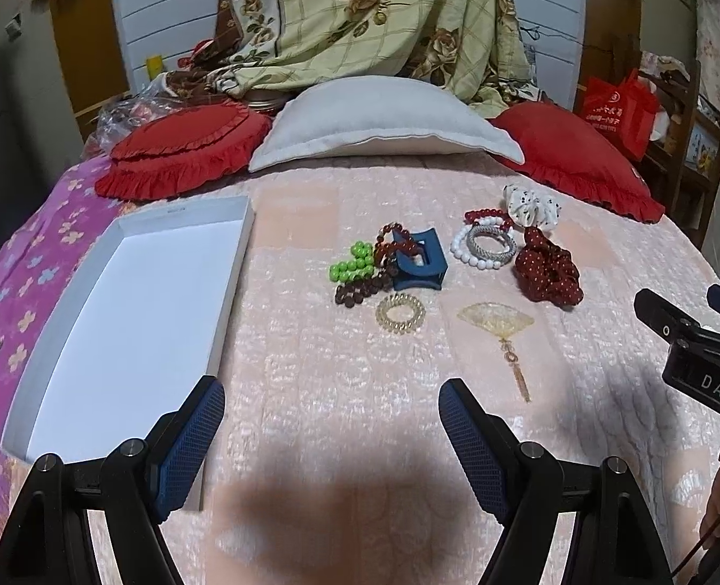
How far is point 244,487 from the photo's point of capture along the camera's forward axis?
0.588 ft

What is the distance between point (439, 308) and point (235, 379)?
7.31 inches

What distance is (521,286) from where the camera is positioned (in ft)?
1.039

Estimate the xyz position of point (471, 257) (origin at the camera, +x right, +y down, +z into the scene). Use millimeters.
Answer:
(118, -37, 334)

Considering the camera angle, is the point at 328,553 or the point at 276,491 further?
the point at 276,491

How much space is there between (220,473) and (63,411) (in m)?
0.175

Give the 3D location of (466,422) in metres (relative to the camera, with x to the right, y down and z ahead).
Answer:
(0.032, 0.038, 0.088)

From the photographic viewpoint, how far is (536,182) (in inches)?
19.27

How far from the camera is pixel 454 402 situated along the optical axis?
0.330 feet

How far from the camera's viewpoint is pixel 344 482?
0.187 meters

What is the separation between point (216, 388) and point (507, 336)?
0.818 feet

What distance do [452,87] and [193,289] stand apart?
3.262 feet

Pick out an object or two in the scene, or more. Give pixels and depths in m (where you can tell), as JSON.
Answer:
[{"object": "grey pillow", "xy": [378, 123], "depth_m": 0.446}, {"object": "white bead bracelet", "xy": [464, 251]}, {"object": "coil hair tie", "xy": [400, 314]}, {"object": "empty white box", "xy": [69, 358], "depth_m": 0.232}, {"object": "fan-shaped pendant", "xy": [496, 321], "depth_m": 0.284}]

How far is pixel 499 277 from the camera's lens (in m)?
0.326

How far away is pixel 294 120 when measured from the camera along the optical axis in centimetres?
46.8

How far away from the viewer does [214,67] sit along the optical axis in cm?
79.3

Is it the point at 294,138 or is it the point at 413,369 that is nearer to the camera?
the point at 413,369
